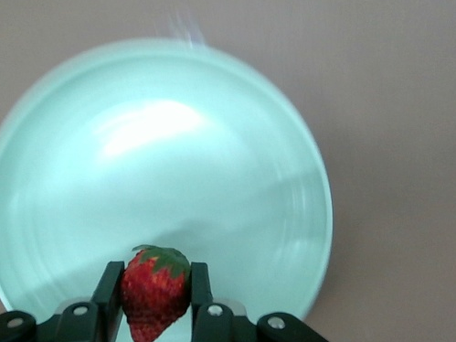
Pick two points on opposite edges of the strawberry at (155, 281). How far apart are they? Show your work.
Actual size ~ 3.7 cm
Edge pixels: (155, 246), (155, 338)
Size in the image = 338 - 246 = 92 px
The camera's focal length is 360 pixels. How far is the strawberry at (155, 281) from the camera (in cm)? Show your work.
Distance = focal length * actual size / size in the image = 360 * 3.7 / 92 = 14.5 cm
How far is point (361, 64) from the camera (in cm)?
21.6
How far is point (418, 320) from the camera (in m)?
0.22
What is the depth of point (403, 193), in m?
0.22
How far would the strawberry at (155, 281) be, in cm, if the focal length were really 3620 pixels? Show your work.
Distance = focal length * actual size / size in the image = 3620 * 3.7 / 92 = 145.6 cm
